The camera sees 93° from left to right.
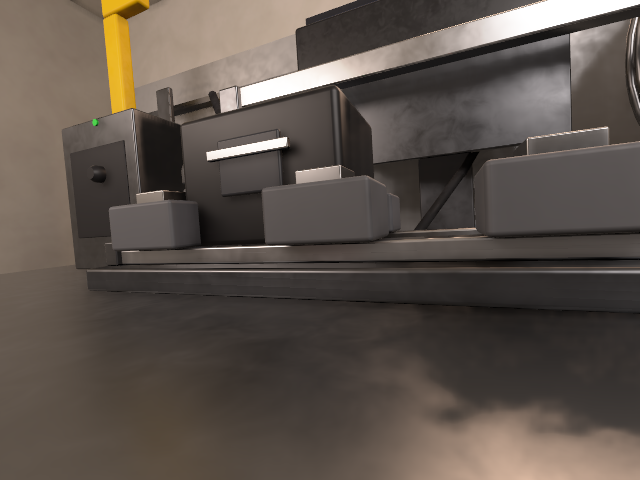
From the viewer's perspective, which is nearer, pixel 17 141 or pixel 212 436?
pixel 212 436

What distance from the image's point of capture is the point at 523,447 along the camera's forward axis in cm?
14.6

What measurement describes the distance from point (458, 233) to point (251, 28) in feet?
7.362

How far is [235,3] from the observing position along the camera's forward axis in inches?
86.42

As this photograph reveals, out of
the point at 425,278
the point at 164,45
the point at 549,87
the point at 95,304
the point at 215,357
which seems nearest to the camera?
the point at 215,357

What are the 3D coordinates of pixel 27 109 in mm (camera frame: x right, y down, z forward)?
(-2061, -920, 2125)

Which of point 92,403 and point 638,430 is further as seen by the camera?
point 92,403

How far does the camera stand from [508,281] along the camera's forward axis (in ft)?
1.159

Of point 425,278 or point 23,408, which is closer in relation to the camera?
point 23,408

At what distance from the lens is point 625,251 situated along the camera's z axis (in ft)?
1.152

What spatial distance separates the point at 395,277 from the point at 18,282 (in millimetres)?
1112

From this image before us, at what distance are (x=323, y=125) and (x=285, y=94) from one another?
0.539 metres

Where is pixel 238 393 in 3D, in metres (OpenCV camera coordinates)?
(-0.057, 0.107, 0.211)

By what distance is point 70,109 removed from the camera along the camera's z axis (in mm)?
2372

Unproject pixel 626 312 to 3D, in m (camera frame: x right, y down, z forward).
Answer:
(0.322, 0.076, 0.317)

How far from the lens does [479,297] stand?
0.366 meters

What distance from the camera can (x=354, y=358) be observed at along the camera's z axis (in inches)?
10.00

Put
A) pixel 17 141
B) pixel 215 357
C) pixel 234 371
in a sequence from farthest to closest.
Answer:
pixel 17 141 → pixel 215 357 → pixel 234 371

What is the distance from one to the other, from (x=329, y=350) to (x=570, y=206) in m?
0.308

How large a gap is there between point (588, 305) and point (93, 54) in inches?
138.98

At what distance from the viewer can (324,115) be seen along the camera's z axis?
50.9 centimetres

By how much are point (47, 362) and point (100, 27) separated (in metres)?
3.449

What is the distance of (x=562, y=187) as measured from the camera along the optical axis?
0.336 m
